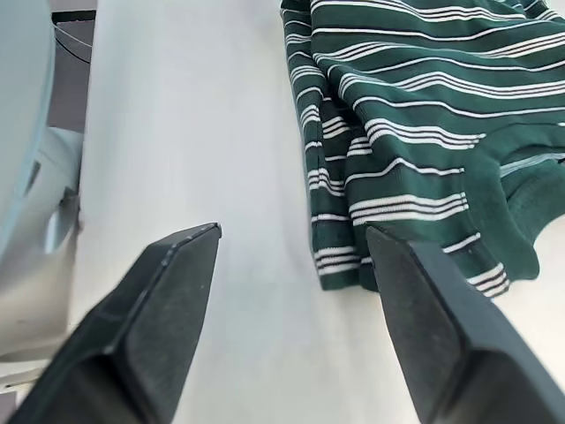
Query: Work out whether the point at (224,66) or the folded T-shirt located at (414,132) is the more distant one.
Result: the point at (224,66)
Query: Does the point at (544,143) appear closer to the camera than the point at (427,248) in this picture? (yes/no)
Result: no
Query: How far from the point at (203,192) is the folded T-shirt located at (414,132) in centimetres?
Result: approximately 11.3 cm
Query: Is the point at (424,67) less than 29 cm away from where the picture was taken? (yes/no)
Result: yes
